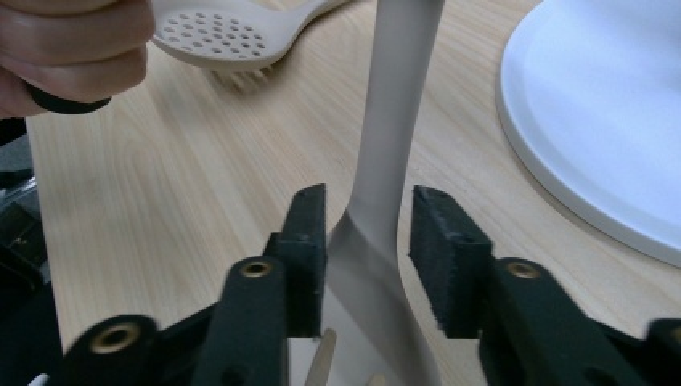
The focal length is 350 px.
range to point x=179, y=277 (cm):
19
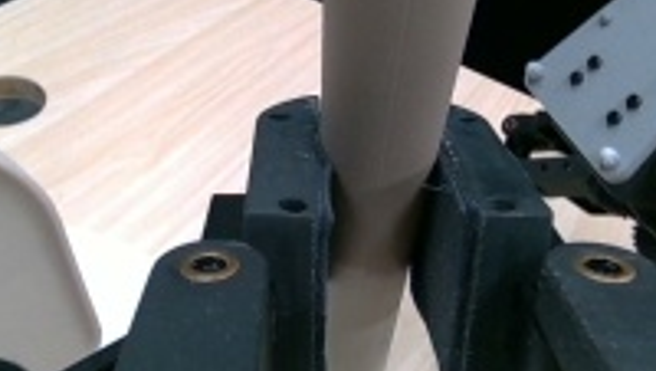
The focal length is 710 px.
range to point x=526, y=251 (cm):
8
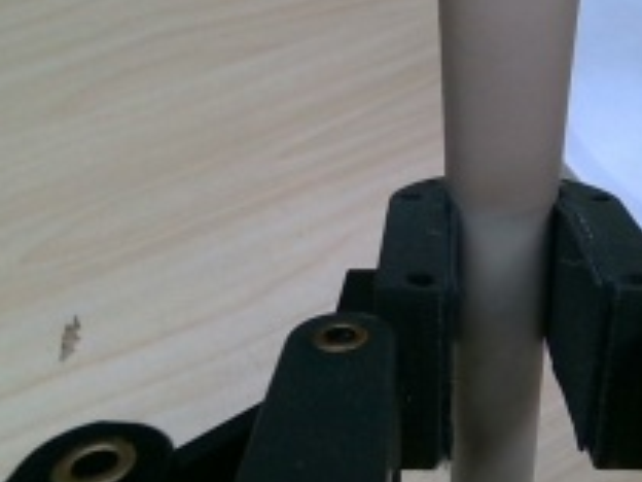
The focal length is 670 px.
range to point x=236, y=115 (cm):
29
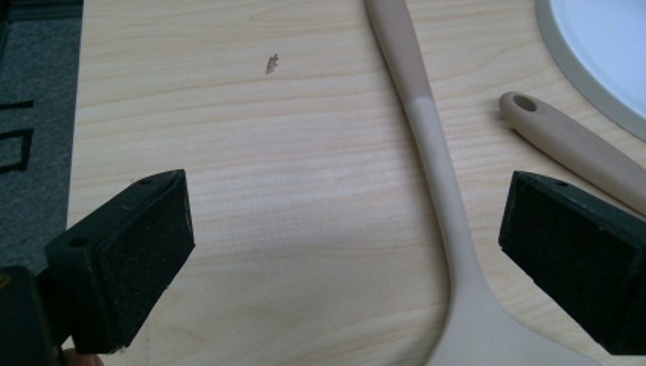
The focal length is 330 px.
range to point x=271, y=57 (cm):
20
